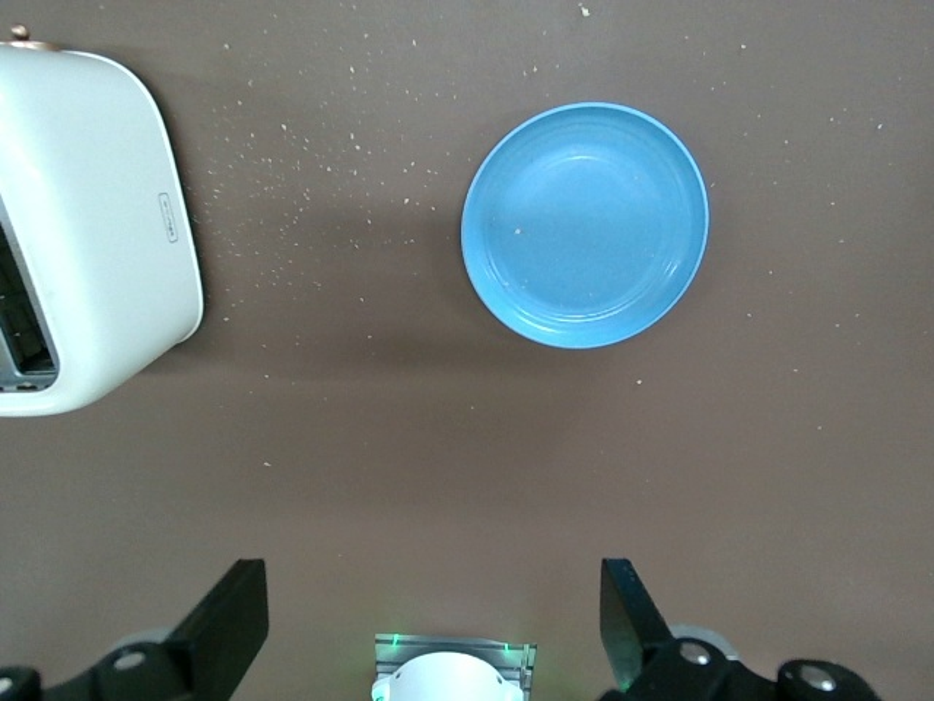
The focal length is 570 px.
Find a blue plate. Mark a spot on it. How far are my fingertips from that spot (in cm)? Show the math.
Where the fingertips would meet: pixel (436, 570), depth ≈ 16.4 cm
Blue plate: pixel (584, 222), depth ≈ 46.8 cm
Ahead = object depth - fingertip depth = 46.8 - 16.4 = 30.4 cm
Right of the fingertips ≈ 10.3 cm
Down from the fingertips ≈ -17.3 cm
Distance = sqrt(ahead^2 + right^2 + down^2) = sqrt(30.4^2 + 10.3^2 + (-17.3)^2) = 36.5 cm
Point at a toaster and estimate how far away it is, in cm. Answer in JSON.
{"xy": [88, 235], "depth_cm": 34.6}
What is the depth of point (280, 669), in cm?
70.8
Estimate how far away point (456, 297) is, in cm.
50.4
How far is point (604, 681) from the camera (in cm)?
70.5
